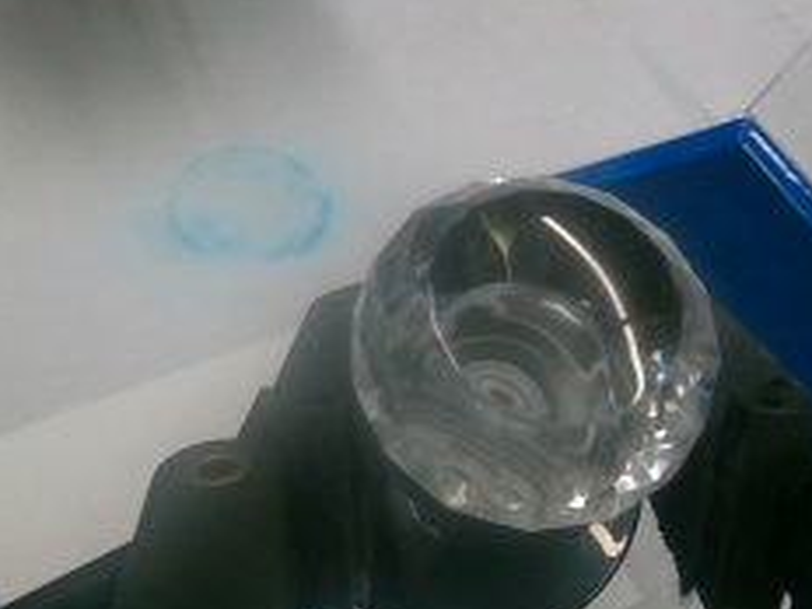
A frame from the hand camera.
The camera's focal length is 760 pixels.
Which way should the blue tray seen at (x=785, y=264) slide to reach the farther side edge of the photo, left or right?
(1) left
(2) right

1

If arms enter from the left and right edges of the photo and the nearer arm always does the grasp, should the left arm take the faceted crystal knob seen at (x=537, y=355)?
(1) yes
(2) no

2

